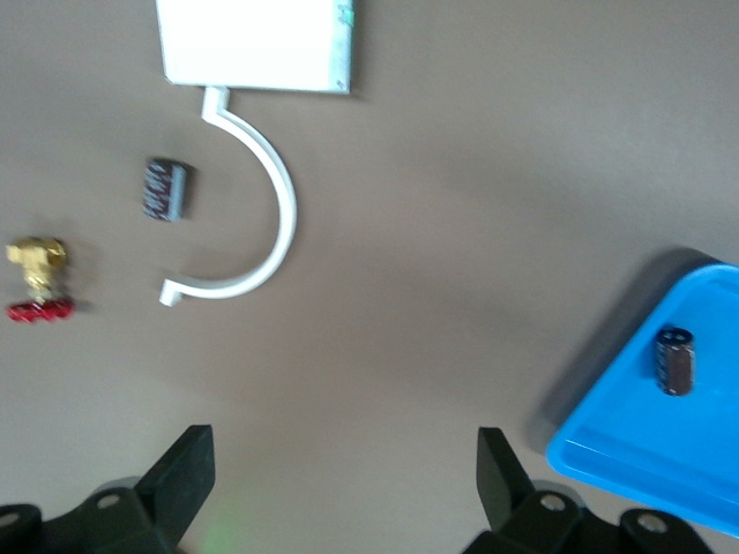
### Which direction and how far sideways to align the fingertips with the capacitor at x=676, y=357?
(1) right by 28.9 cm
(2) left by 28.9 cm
(1) right by 28.9 cm

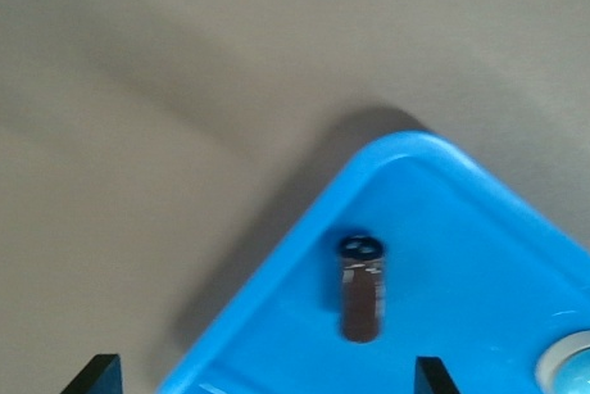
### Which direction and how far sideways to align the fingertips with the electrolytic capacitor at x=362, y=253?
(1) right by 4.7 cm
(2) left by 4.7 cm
(1) right by 4.7 cm

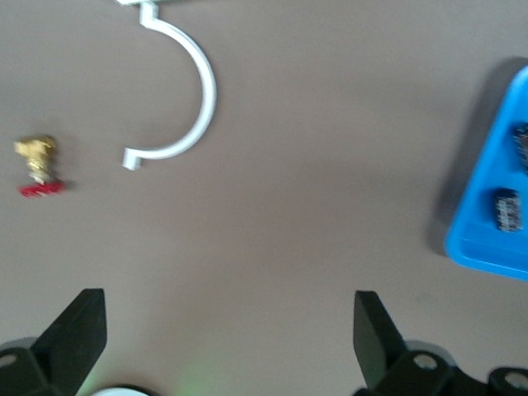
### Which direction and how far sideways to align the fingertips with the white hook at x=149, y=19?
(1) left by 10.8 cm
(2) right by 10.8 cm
(1) left by 10.8 cm

